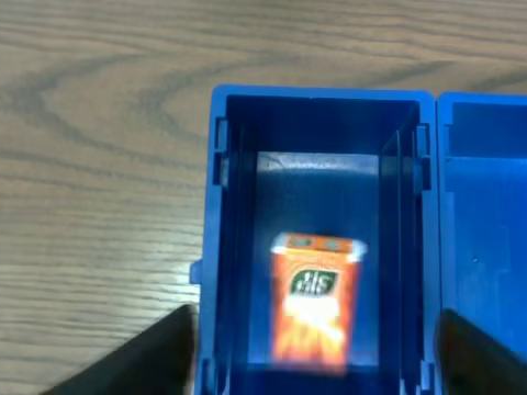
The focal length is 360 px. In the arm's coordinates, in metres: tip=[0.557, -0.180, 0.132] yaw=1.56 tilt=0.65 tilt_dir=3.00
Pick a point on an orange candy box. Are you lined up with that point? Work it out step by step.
Orange candy box: at (316, 307)
Going straight down, the gripper lands at: (303, 299)
Gap right in the image ≈ 0.007 m
Gap up in the image ≈ -0.004 m
Image right, in the arm's axes = (cos(yaw), sin(yaw)) = (cos(1.56), sin(1.56)) = (0.011, 1.000)
Image up, in the arm's axes = (-sin(yaw), cos(yaw)) = (-1.000, 0.011)
Move = gap right × image right + gap up × image up = 0.007 × (0.011, 1.000) + (-0.004) × (-1.000, 0.011) = (0.004, 0.007) m
Goal = tip + move = (0.557, -0.180) + (0.004, 0.007) = (0.561, -0.173) m
Distance to move = √(0.004² + 0.007²) = 0.008 m
Lined up (within 0.02 m)? 0.008 < 0.02, so yes
